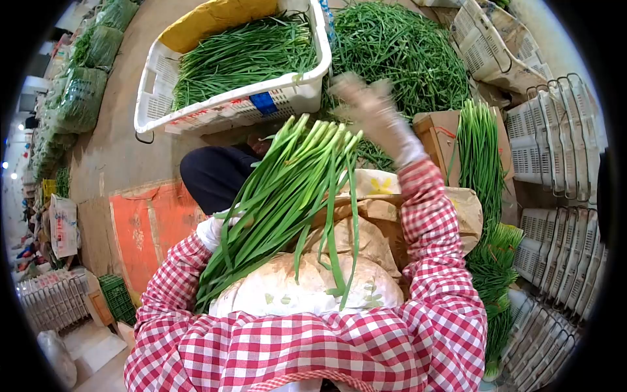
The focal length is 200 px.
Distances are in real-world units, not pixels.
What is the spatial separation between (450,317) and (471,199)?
1.425ft

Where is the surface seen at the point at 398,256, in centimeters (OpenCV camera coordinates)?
(19.7, 12.7, 39.1)

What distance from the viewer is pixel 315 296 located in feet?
0.646

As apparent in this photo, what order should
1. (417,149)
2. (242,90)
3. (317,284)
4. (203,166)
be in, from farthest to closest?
(242,90)
(203,166)
(417,149)
(317,284)

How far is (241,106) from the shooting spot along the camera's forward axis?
0.549m

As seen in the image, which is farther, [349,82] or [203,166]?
[203,166]

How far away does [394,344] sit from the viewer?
11.1 centimetres

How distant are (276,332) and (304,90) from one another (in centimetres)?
55.6

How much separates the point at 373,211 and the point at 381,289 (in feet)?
0.546

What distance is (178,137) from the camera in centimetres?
84.1

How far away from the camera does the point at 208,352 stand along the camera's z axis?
11.7 centimetres

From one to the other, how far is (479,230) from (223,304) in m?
0.507

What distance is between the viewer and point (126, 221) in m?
0.937

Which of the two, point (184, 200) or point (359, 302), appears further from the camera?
point (184, 200)

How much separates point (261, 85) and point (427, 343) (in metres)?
0.541

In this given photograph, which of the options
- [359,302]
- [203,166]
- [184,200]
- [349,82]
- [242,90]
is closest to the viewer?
[359,302]

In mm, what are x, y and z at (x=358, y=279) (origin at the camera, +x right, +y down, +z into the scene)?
(58, 94, 211)

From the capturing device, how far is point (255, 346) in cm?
11.7

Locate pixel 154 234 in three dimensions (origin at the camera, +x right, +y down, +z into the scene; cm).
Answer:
(-88.8, 21.3, 89.7)

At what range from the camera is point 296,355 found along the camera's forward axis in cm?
10.1

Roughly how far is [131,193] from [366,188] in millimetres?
1352

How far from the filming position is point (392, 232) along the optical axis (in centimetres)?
39.3
